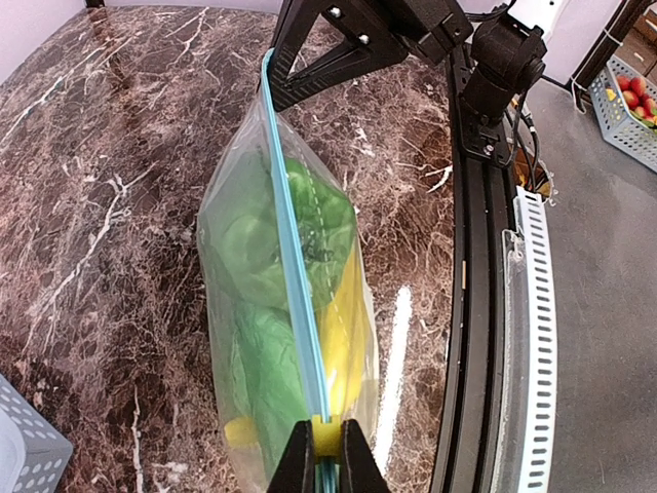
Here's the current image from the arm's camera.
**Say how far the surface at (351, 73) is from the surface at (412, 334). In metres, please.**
My estimate is 0.208 metres.

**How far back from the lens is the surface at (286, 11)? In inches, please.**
5.9 inches from the camera.

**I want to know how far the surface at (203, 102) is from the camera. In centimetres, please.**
37.4 centimetres.

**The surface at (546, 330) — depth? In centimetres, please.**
29.5 centimetres, roughly.

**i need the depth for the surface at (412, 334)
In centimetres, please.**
The surface at (412, 334) sits about 28.2 centimetres away.

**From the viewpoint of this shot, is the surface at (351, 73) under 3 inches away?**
no

